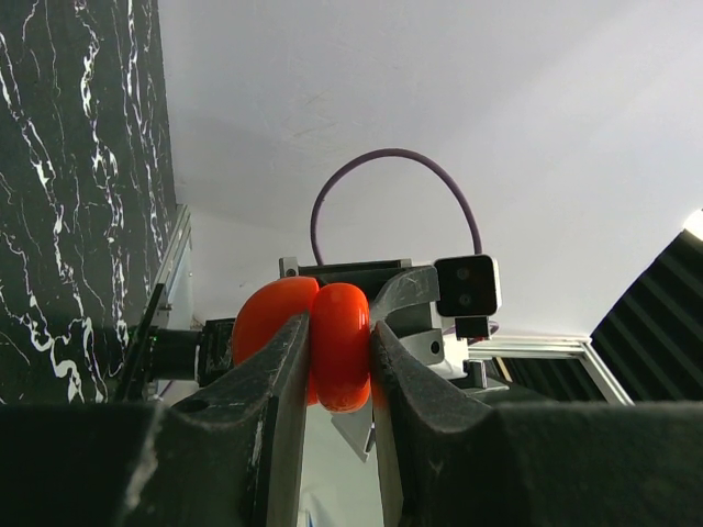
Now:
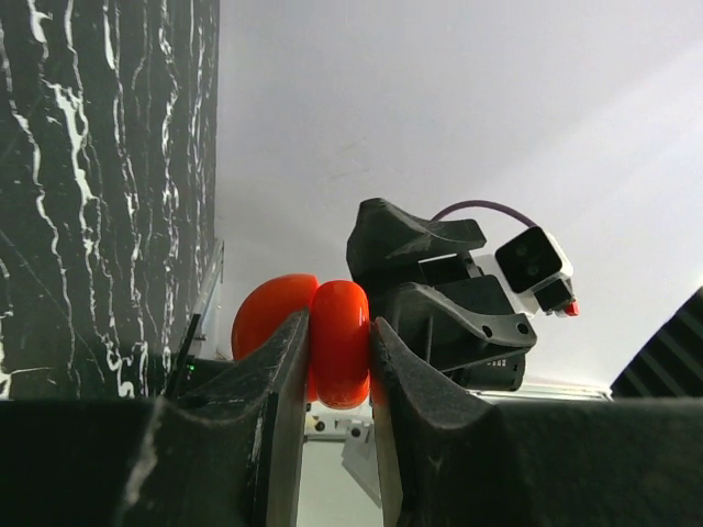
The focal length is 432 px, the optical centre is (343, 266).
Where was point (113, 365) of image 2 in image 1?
[42, 345]
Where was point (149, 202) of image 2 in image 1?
[72, 169]
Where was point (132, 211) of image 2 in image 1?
[45, 180]
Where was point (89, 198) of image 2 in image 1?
out of view
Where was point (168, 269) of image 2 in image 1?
[112, 240]
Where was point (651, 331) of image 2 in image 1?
[630, 279]
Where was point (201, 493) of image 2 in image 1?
on the gripper
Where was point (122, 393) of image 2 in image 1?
[60, 373]
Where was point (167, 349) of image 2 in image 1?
[122, 322]
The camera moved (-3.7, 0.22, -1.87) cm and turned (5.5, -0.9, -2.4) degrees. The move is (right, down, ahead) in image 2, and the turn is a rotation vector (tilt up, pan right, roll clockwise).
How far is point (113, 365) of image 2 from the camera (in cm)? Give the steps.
In image 1: (42, 345)
Lens distortion: small
With the camera's turn undone = (42, 345) rotated by (-5.5, 0.9, 2.4) degrees = (42, 375)
Shift in x = 42 - 113 = -71 px
Pixels from centre = 42 - 343 = -301 px
Depth = (focal length · move right - pixels from centre · move ahead) / shift = (432 · (-3.7) - (-301) · (-1.87)) / (-71) = (-1598.4 - 562.87) / (-71) = -2161.27 / (-71) = 30.4 cm
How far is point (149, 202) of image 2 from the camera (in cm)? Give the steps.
In image 1: (72, 169)
Lens distortion: small
With the camera's turn undone = (72, 169) rotated by (-5.5, 0.9, 2.4) degrees = (89, 202)
Shift in x = 89 - 149 = -60 px
Pixels from centre = 89 - 343 = -254 px
Depth = (focal length · move right - pixels from centre · move ahead) / shift = (432 · (-3.7) - (-254) · (-1.87)) / (-60) = (-1598.4 - 474.98) / (-60) = -2073.38 / (-60) = 34.6 cm
